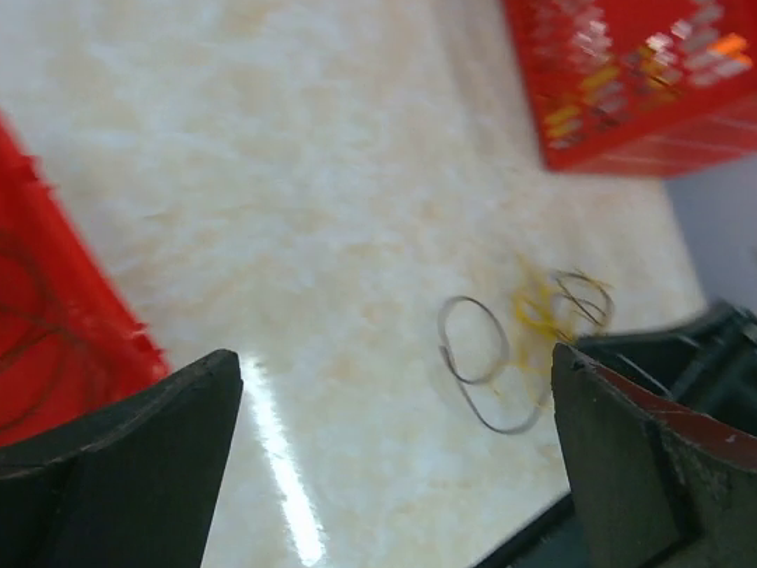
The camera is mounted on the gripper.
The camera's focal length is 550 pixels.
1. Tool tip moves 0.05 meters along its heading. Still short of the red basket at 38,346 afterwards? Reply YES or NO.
YES
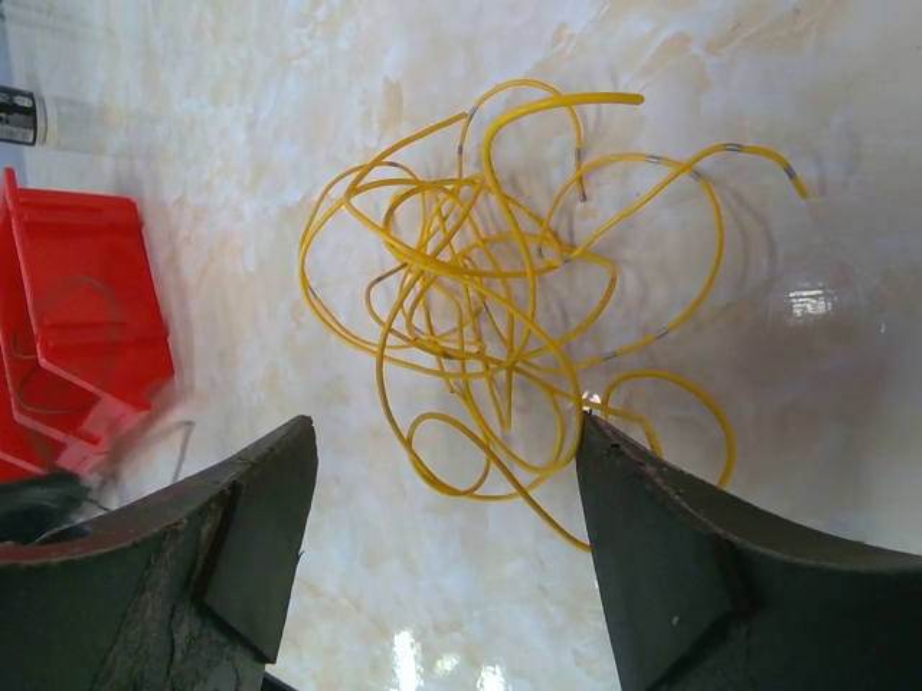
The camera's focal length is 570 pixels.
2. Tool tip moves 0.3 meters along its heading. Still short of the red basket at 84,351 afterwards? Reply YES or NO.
NO
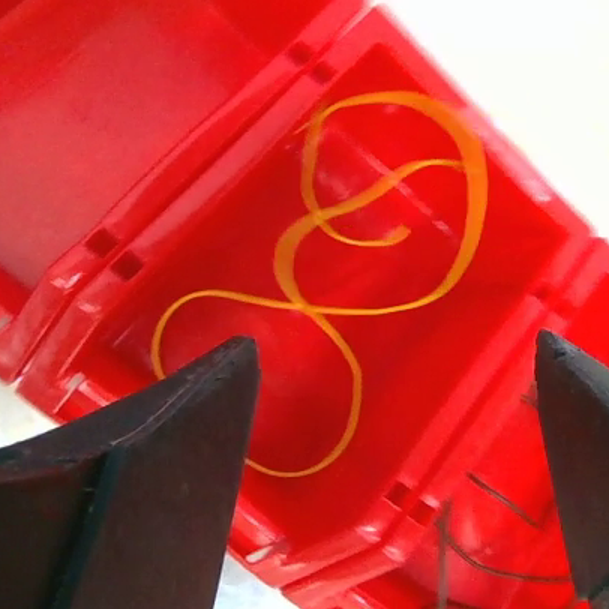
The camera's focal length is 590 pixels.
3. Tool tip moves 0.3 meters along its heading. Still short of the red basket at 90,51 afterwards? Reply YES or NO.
NO
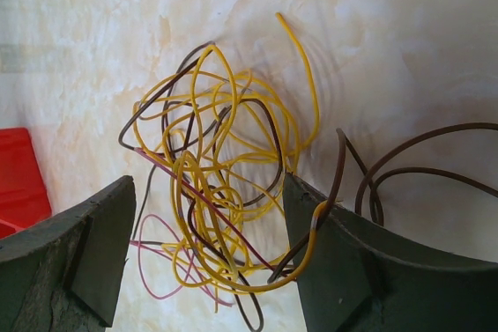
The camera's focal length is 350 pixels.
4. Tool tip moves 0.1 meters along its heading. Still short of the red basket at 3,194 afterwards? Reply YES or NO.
YES
